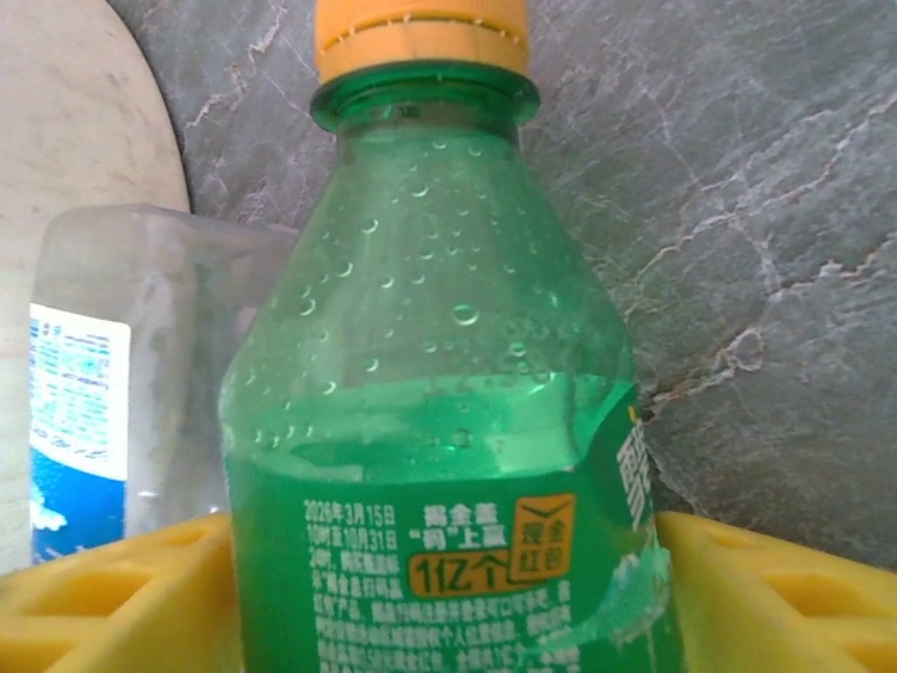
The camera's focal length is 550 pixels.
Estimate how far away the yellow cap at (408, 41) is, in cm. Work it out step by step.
True size ≈ 3.0 cm
Endpoints: (316, 41), (527, 41)
Size in pixels = 527 - 316 = 211 px
Depth = focal length × true size / size in pixels = 550 × 3.0 / 211 = 7.8 cm
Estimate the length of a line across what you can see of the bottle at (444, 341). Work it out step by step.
True size ≈ 5.2 cm
Endpoints: (233, 363), (623, 324)
Size in pixels = √((623 - 233)² + (363 - 324)²) = 392 px
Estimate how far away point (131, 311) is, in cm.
9.5
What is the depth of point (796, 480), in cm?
8.5
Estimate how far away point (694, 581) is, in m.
0.08
